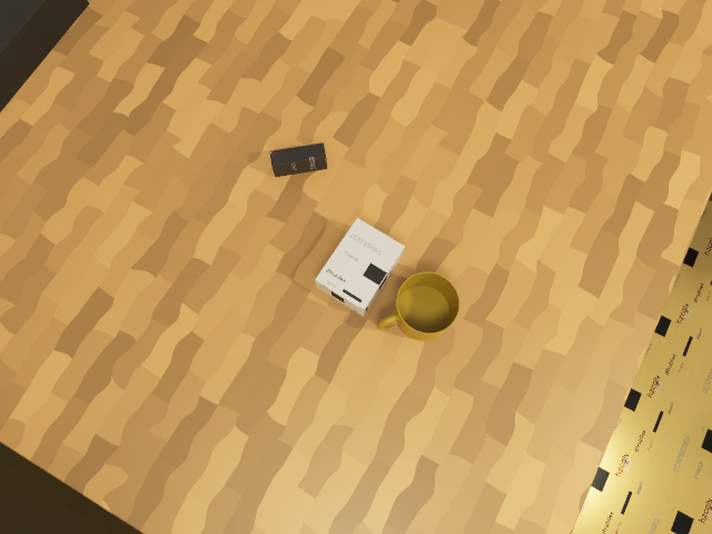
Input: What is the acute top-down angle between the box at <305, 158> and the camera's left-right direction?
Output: Roughly 10 degrees.
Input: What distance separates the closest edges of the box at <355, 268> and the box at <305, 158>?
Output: Roughly 10.9 centimetres.
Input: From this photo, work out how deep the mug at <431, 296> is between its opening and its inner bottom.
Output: Roughly 6.8 centimetres.
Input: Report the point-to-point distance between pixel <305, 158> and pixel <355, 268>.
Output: Roughly 18.9 centimetres.
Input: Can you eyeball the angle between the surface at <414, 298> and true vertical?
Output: Roughly 90 degrees.
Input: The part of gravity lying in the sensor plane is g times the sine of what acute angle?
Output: Roughly 16 degrees.
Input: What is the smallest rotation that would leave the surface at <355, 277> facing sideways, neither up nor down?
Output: Roughly 90 degrees.
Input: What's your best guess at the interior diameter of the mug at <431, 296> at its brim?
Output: Roughly 8.3 centimetres.
